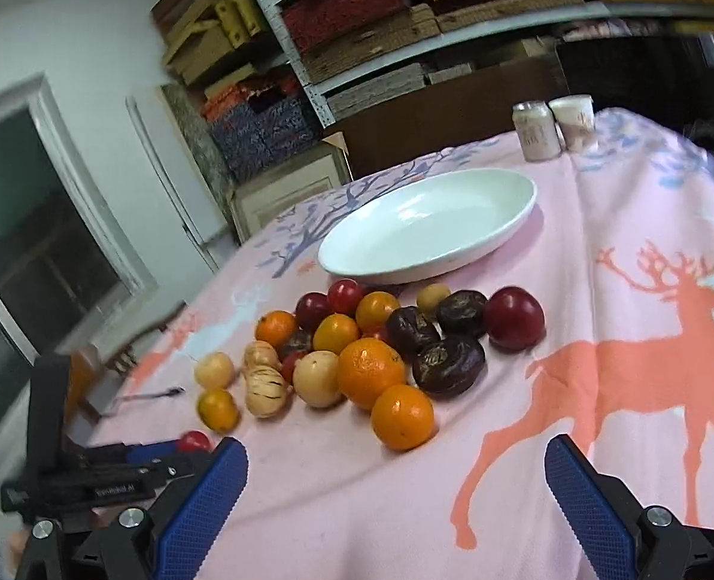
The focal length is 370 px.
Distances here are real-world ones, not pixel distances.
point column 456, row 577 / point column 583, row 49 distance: 51.4 in
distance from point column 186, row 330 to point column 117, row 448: 11.6 in
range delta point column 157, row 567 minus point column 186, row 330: -19.0 in
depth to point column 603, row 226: 11.0 in
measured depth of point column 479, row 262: 13.1 in
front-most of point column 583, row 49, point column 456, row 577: point column 456, row 577
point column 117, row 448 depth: 9.9 in
